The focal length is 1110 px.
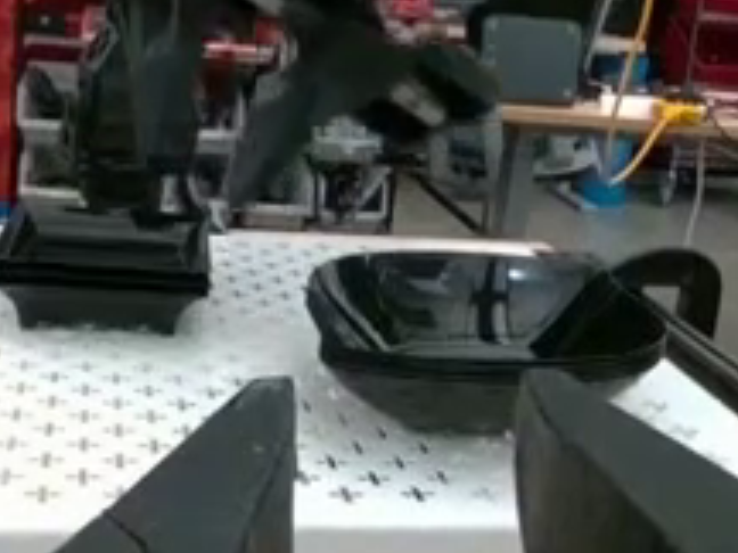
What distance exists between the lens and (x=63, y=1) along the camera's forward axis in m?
2.230

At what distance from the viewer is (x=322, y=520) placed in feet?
0.737

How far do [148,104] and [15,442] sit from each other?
133 millimetres

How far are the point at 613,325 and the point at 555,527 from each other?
0.661 ft

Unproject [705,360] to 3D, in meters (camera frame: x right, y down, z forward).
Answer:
(0.210, 0.052, 0.720)

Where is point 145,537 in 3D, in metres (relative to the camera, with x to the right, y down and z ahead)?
(-0.015, 0.017, 0.071)

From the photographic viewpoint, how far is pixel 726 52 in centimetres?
346.5

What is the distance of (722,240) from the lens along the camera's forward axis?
392.6 cm

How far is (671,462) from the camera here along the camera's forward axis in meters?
0.086

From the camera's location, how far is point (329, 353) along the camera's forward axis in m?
0.256

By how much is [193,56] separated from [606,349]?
0.507 ft

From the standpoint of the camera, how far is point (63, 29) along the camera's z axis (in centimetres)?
224.4

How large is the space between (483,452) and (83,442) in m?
0.092

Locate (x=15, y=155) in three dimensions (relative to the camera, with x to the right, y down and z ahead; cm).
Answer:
(-74.9, -25.7, 228.6)

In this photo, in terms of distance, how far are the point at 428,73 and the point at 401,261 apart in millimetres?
98

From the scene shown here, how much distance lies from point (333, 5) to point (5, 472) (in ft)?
0.694

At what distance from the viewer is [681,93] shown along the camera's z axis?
253.0cm

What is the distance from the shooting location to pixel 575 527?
0.296 ft
